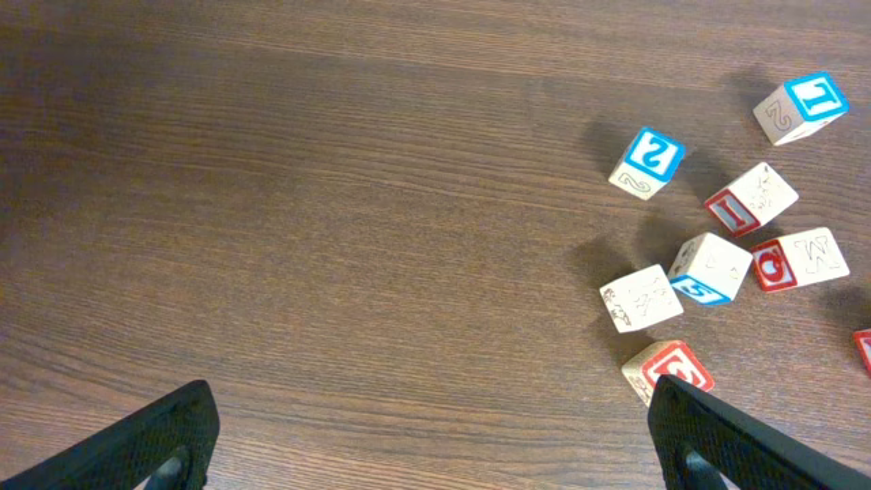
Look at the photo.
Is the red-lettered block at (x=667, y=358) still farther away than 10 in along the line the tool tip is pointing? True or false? False.
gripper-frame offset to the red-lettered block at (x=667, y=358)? In the gripper's own frame, the offset from the fingertips to the red-lettered block at (x=667, y=358) is 5.1 in right, 3.6 in down and 4.8 in forward.
